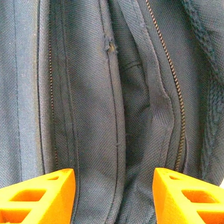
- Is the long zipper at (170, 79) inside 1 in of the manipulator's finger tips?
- No.
